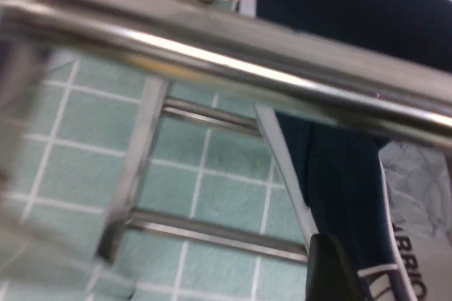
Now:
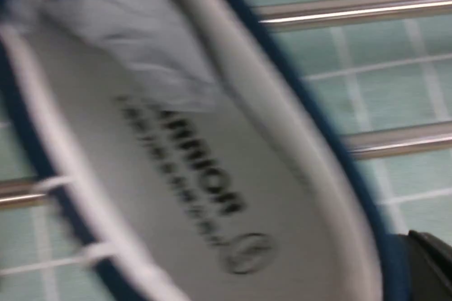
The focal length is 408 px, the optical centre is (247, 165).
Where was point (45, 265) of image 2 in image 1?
[173, 290]
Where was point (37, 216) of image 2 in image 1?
[182, 247]
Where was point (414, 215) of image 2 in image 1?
out of view
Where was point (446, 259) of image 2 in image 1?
on the gripper
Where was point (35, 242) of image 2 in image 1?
[173, 268]
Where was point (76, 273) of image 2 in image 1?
out of view
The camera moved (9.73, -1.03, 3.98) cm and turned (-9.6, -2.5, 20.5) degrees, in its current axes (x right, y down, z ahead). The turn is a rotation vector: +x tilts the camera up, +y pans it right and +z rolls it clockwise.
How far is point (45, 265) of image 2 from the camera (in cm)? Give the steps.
In image 1: (173, 290)
Lens distortion: small
Without the rotation = (173, 290) rotated by (9.6, 2.5, -20.5) degrees = (228, 233)
Disparity in x = 228 - 45 = 183 px
Pixels from centre = 228 - 247 = -19 px
Depth = (focal length × move right - pixels from centre × move ahead) / disparity = (408 × 9.73 - (-19) × 3.98) / 183 = (3969.84 - (-75.62)) / 183 = 4045.46 / 183 = 22.1 cm
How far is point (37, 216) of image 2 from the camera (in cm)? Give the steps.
In image 1: (182, 247)
Lens distortion: small
Without the rotation = (182, 247) rotated by (9.6, 2.5, -20.5) degrees = (221, 193)
Disparity in x = 221 - 37 = 184 px
Pixels from centre = 221 - 247 = -26 px
Depth = (focal length × move right - pixels from centre × move ahead) / disparity = (408 × 9.73 - (-26) × 3.98) / 184 = (3969.84 - (-103.48)) / 184 = 4073.32 / 184 = 22.1 cm
